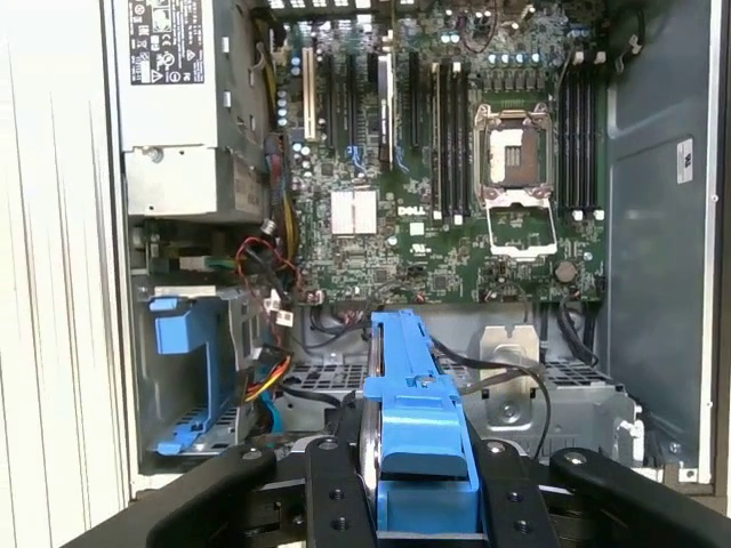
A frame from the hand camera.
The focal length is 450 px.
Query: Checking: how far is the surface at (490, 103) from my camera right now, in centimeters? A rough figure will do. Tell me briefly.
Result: The range from the camera to the surface at (490, 103) is 44 cm.
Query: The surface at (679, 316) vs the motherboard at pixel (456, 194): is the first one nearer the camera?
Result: yes
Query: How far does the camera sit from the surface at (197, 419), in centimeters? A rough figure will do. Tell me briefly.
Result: From the lens, the surface at (197, 419) is about 37 cm away.
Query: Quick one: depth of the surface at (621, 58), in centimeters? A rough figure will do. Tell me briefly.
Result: The distance from the camera to the surface at (621, 58) is 41 cm.
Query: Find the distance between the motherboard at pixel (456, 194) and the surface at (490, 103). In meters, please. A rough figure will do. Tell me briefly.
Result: Going straight from the motherboard at pixel (456, 194) to the surface at (490, 103) covers 0.10 m.
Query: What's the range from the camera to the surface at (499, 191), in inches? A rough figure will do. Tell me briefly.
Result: From the lens, the surface at (499, 191) is about 17 in away.
